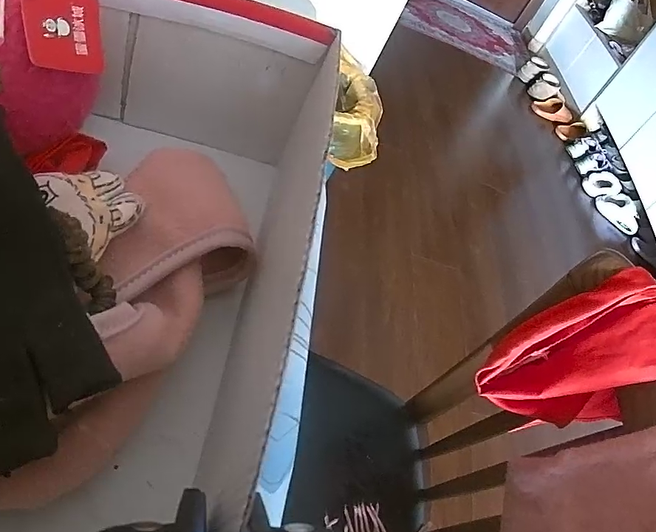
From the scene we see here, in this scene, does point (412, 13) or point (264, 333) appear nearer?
point (264, 333)

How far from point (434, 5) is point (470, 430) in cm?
248.3

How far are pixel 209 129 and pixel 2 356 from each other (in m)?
0.204

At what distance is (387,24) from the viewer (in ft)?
4.126

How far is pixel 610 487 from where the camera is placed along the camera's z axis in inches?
14.37

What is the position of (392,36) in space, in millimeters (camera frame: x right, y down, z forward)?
(296, -967, 2174)

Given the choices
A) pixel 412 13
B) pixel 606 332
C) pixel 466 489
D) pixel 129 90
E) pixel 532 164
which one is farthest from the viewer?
pixel 412 13

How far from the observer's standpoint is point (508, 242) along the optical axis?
1663mm

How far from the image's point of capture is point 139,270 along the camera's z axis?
0.708 ft

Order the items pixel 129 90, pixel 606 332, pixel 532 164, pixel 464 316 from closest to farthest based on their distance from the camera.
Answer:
1. pixel 129 90
2. pixel 606 332
3. pixel 464 316
4. pixel 532 164

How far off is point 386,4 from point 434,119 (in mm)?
736

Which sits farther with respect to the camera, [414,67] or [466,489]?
[414,67]

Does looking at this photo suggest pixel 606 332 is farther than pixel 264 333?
Yes

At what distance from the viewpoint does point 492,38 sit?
2577mm

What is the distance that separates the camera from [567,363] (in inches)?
17.23

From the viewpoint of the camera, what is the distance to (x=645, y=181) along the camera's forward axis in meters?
1.888

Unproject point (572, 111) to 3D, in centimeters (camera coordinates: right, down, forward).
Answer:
(115.5, -76.0, 234.7)

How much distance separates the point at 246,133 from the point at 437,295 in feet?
3.731

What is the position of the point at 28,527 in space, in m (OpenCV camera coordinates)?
(-0.117, 0.101, 0.177)

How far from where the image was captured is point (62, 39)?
0.218 metres

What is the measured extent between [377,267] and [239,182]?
42.03 inches

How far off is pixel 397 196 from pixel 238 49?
51.69 inches

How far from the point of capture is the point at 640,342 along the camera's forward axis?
39.4 cm
